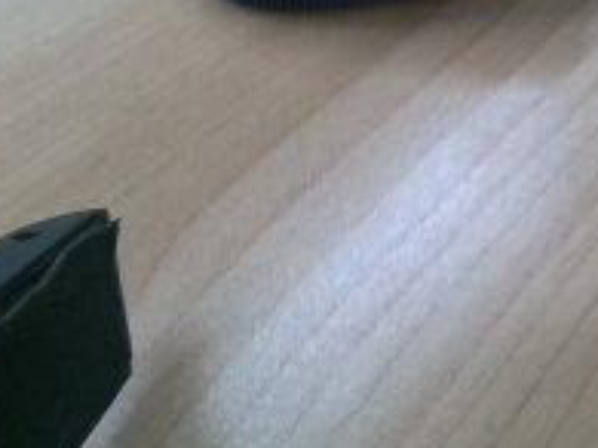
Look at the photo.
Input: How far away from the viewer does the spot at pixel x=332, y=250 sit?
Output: 11.8 centimetres.
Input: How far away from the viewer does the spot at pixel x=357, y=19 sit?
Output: 14.2 centimetres.
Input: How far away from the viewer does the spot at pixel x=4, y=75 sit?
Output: 14.3 centimetres.
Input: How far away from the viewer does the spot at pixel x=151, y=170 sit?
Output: 13.0 centimetres.
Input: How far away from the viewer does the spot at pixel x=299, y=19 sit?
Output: 14.3 centimetres.
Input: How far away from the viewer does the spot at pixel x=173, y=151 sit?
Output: 13.1 centimetres.
